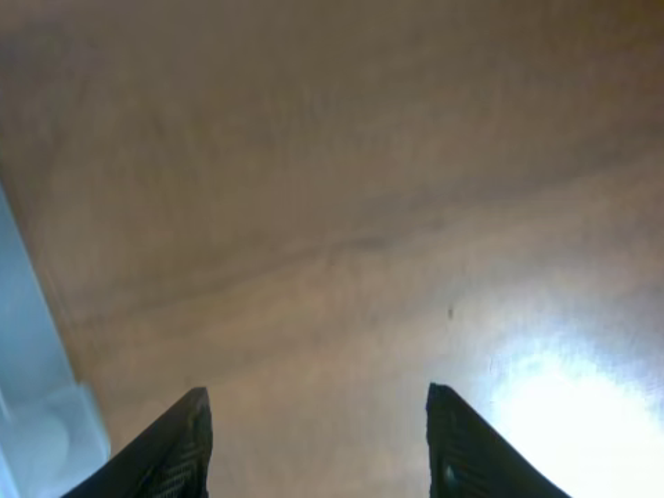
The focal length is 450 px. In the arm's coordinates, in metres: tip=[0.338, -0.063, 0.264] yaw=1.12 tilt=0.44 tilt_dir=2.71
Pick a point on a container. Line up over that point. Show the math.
Container: at (22, 407)
Spot straight below the gripper: (313, 296)
Offset right in the image ≈ -0.198 m
Offset up in the image ≈ -0.073 m
Image right, in the arm's axes = (cos(yaw), sin(yaw)) = (cos(1.12), sin(1.12)) = (0.436, 0.900)
Image up, in the arm's axes = (-sin(yaw), cos(yaw)) = (-0.900, 0.436)
Move = offset right * image right + offset up * image up = -0.198 * (0.436, 0.900) + (-0.073) * (-0.900, 0.436) = (-0.021, -0.210) m
Goal = tip + move = (0.338, -0.063) + (-0.021, -0.210) = (0.317, -0.273) m
Distance to move = sqrt((-0.021)^2 + (-0.210)^2) = 0.211 m
Lined up before the move (within 0.02 m)? 0.211 >= 0.02, so no
